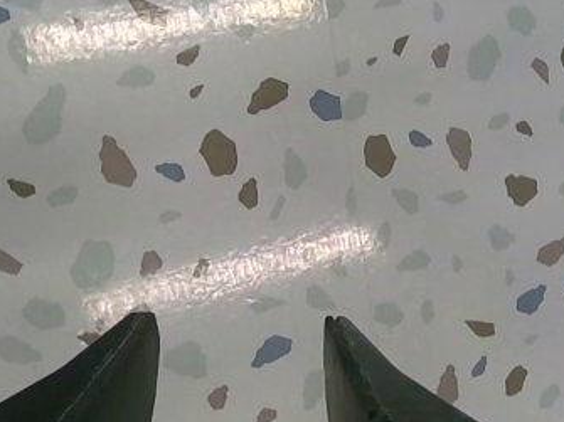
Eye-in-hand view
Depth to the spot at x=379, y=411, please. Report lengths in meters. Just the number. 0.09
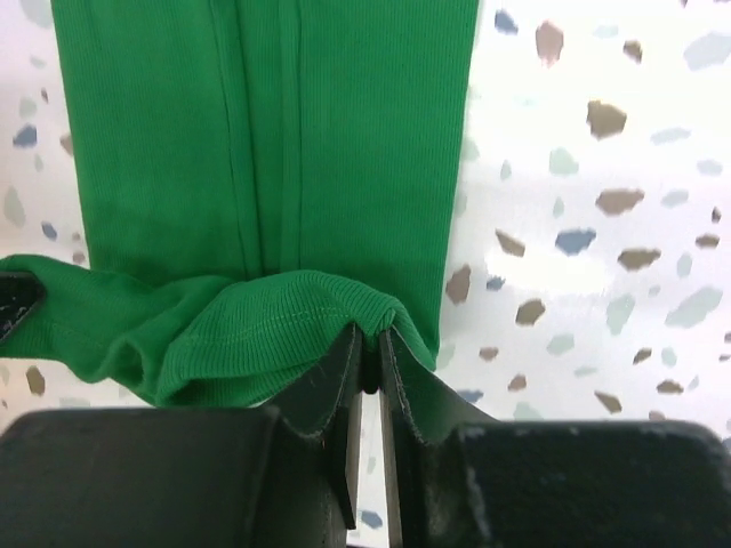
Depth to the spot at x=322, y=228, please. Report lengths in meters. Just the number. 0.22
